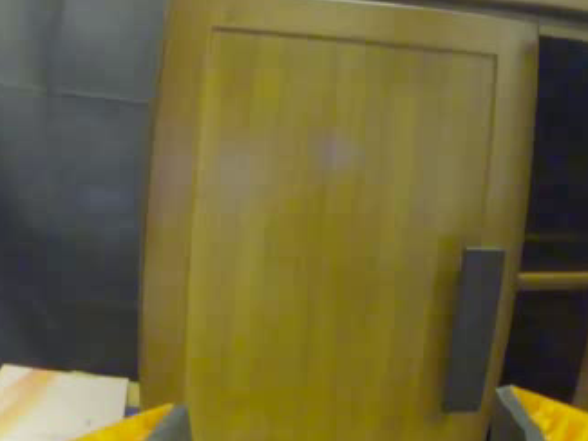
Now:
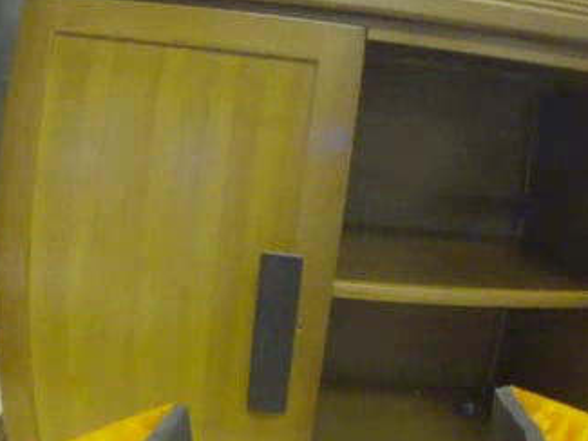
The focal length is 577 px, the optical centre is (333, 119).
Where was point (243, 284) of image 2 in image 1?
[429, 282]
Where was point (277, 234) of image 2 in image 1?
[465, 230]
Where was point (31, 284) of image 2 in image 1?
[190, 296]
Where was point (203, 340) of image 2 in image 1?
[386, 348]
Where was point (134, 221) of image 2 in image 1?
[315, 227]
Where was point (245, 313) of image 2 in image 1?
[431, 315]
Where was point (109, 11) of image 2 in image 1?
[276, 5]
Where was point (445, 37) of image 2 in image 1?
out of view
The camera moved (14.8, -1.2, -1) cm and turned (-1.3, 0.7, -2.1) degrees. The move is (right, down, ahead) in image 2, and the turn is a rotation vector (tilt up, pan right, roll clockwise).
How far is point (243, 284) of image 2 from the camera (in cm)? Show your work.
Match in image 1: (429, 282)
Lens distortion: too large to triangulate
Estimated depth ~ 47.8 cm
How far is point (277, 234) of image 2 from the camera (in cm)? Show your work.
Match in image 1: (465, 230)
Lens distortion: too large to triangulate
Estimated depth ~ 48.2 cm
